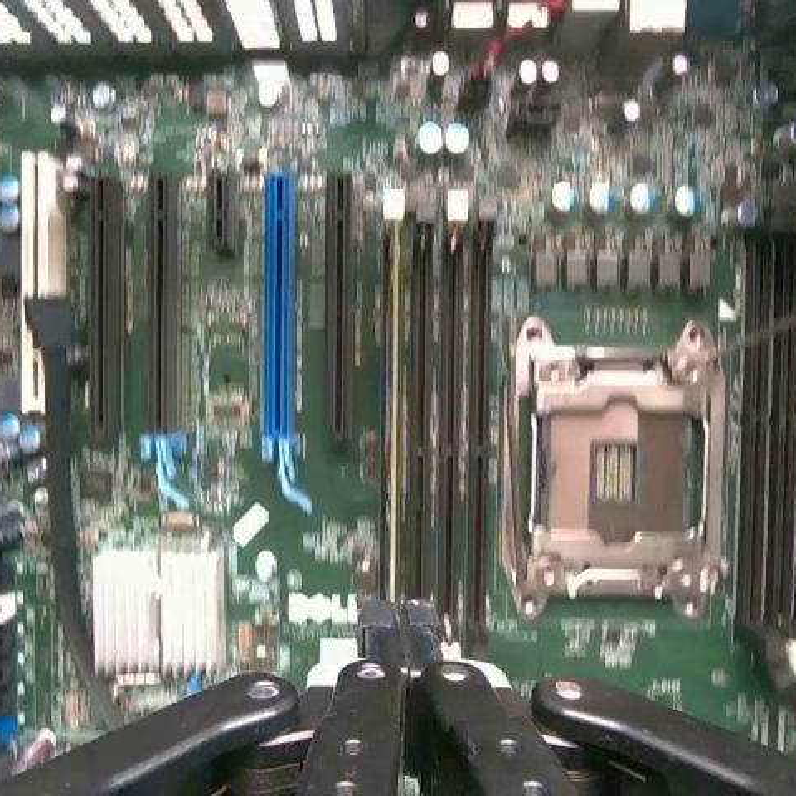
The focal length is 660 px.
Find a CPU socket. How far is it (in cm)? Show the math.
Position in the image: (612, 430)
Endpoints: (613, 595), (615, 348)
Apparent size = sqrt((615 - 613)^2 + (595 - 348)^2) = 247 px
Physical size: about 8.5 cm
Depth = focal length * physical size / apparent size = 660 * 8.5 / 247 = 22.7 cm
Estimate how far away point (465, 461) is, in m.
0.226
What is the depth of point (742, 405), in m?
0.226
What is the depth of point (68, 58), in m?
0.227
